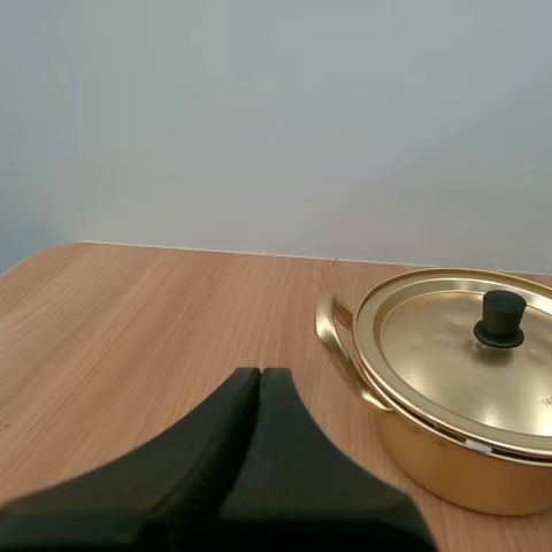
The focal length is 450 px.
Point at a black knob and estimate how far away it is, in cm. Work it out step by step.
Pixel: (504, 307)
Opposite edges: (498, 347), (502, 290)
Size in pixels = √((502 - 498)² + (347 - 290)²) = 57 px
Physical size ≈ 3.3 cm
Depth = focal length · physical size / size in pixels = 450 · 3.3 / 57 = 26.1 cm
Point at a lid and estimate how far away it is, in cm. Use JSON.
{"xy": [499, 359], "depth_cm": 24.4}
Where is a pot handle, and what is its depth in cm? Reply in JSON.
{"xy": [332, 309], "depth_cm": 26.9}
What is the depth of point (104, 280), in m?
0.450
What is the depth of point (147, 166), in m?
0.477
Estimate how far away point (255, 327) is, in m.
0.388
